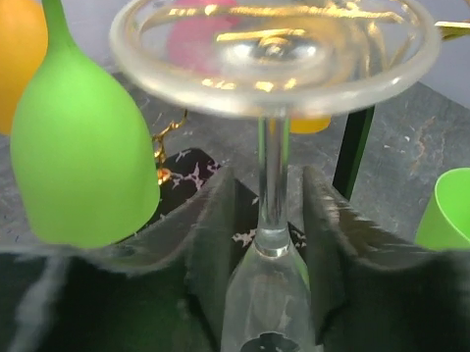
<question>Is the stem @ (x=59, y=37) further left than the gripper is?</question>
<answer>yes</answer>
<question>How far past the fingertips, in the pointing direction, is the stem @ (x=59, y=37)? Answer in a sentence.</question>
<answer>The fingertips would draw even with the stem @ (x=59, y=37) after a forward move of 7.8 cm.</answer>
